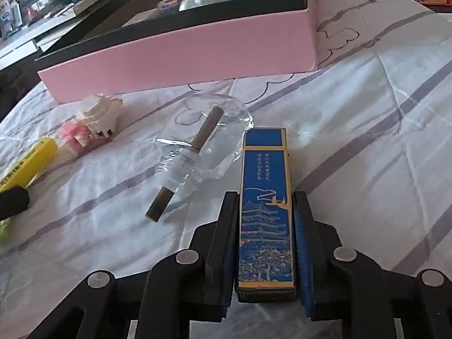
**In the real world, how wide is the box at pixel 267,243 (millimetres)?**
roughly 18 mm

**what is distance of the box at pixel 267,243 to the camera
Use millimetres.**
roughly 91 mm

